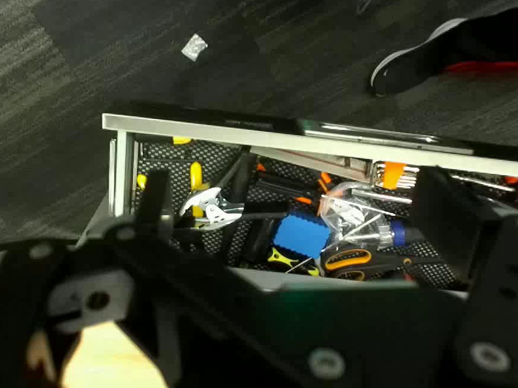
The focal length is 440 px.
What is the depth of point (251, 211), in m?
0.550
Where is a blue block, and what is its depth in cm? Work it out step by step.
Location: (303, 231)
Edges: (279, 225), (326, 241)
Size in pixels = √((326 - 279)² + (241 - 225)²) = 50 px
True size ≈ 6.3 cm
Distance = focal length · true size / size in pixels = 440 · 6.3 / 50 = 55.4 cm
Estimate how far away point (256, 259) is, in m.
0.580
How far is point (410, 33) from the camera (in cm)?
123.1
